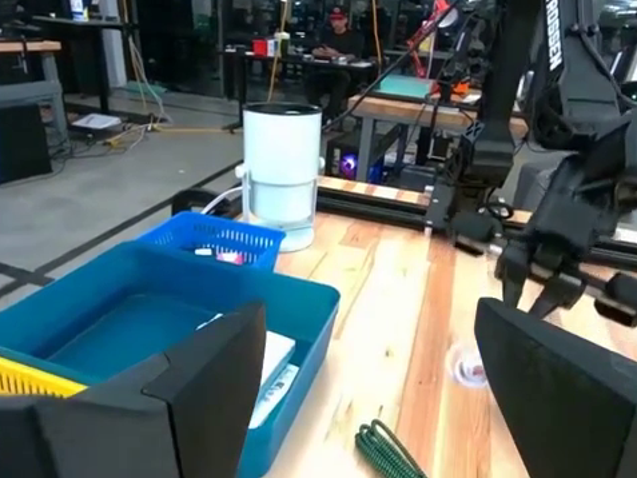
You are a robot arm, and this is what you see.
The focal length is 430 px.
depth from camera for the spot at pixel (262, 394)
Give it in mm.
Approximately 352 millimetres

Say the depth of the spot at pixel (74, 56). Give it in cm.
Approximately 434.3 centimetres

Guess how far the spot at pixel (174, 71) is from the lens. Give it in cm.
Approximately 549.3 centimetres

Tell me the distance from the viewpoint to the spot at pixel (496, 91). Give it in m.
Approximately 0.591 metres

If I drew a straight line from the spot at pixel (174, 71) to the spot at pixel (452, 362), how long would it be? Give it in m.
Approximately 5.855 metres

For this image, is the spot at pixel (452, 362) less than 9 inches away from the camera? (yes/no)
No

